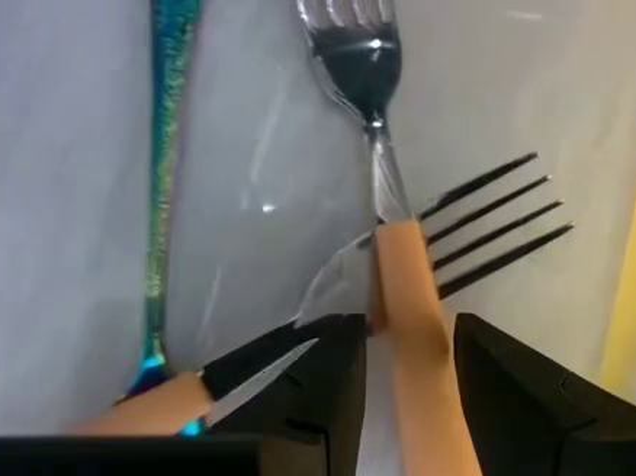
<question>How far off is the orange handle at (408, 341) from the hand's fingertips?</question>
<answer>About 0.004 metres</answer>
